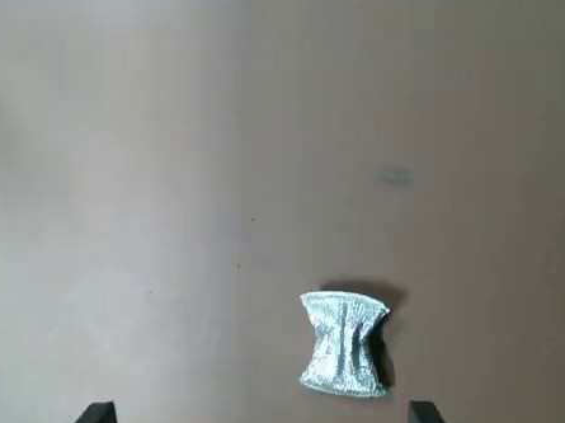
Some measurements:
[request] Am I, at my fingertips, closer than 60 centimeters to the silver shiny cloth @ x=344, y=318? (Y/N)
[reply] Y
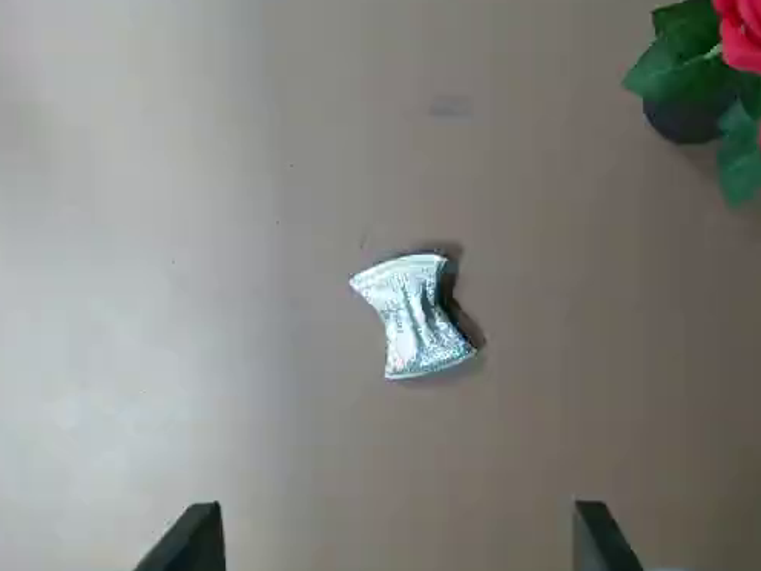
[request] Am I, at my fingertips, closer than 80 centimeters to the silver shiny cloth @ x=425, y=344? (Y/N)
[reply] Y
